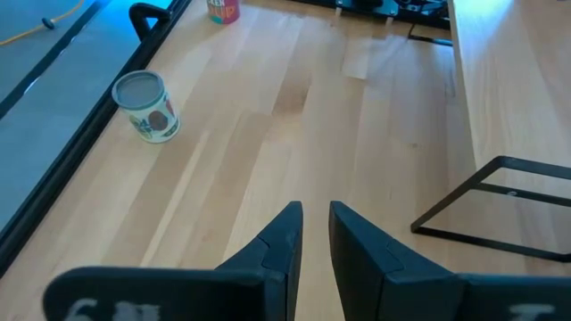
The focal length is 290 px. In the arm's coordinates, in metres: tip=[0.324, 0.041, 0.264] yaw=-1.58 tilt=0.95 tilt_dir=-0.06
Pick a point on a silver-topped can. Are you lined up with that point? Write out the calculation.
Silver-topped can: pixel (139, 93)
Where the gripper would land if lowered vertically: (282, 312)
Gap right in the image: about -0.196 m
Gap up in the image: about 0.246 m
Image right, in the arm's axes = (cos(yaw), sin(yaw)) = (cos(-1.58), sin(-1.58)) = (-0.009, -1.000)
Image up, in the arm's axes = (-sin(yaw), cos(yaw)) = (1.000, -0.009)
Move = gap right * image right + gap up * image up = -0.196 * (-0.009, -1.000) + 0.246 * (1.000, -0.009) = (0.248, 0.194) m
Target = tip + move = (0.324, 0.041) + (0.248, 0.194) = (0.572, 0.235) m
Length of the move = sqrt(0.248^2 + 0.194^2) = 0.315 m
Lined up (within 0.02 m)? 0.315 >= 0.02, so no
